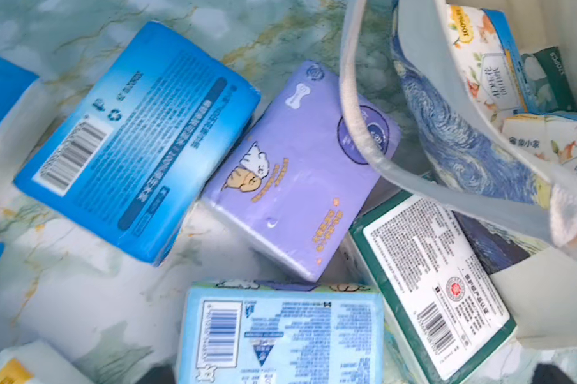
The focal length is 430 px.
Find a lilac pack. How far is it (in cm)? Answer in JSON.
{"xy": [293, 183], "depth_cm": 30.2}
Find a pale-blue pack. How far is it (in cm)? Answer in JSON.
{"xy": [280, 346], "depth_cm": 28.2}
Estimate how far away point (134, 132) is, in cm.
27.2
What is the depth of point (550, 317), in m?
0.321
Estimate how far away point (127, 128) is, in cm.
27.1
